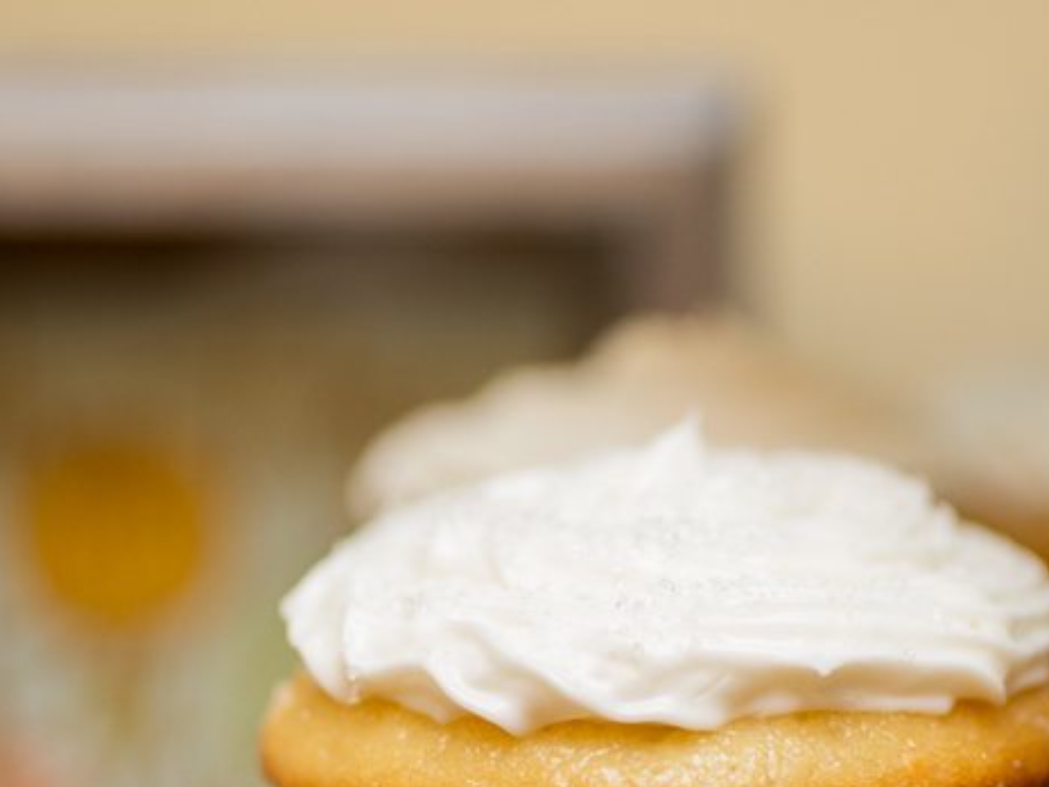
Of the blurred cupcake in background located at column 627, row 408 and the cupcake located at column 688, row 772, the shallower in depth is the cupcake.
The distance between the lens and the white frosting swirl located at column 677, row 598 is 21 centimeters.
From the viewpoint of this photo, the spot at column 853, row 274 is 43 centimeters away.
